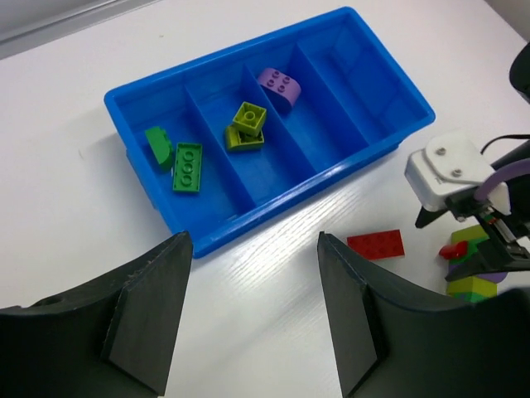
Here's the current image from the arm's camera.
For alignment with the purple lego at (282, 89), the direction of travel is right.
Measured sideways from the fingers, the position of the bright blue plastic tray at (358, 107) is 14.5 centimeters to the right.
The purple lego at (282, 89) is at a depth of 42.7 centimeters.
